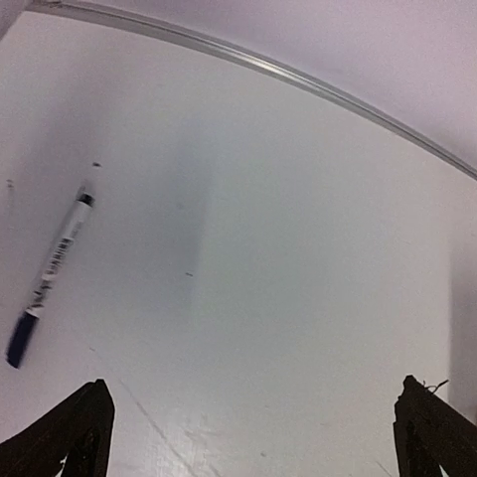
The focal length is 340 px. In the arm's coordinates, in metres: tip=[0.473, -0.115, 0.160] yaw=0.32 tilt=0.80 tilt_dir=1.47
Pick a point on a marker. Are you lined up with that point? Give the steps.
Marker: pixel (83, 203)
Spot straight below the gripper: (174, 353)
Offset right in the picture ≈ -0.079 m
Offset up in the picture ≈ 0.114 m
Picture right, in the arm's axes = (cos(yaw), sin(yaw)) = (cos(0.32), sin(0.32)) = (0.949, 0.315)
Picture up, in the arm's axes = (-sin(yaw), cos(yaw)) = (-0.315, 0.949)
Move = offset right · picture right + offset up · picture up = -0.079 · (0.949, 0.315) + 0.114 · (-0.315, 0.949) = (-0.111, 0.083) m
Goal = tip + move = (0.473, -0.115) + (-0.111, 0.083) = (0.362, -0.032) m
Length of the move = √((-0.111)² + 0.083²) = 0.139 m
Lined up (within 0.02 m)? 0.139 ≥ 0.02, so no
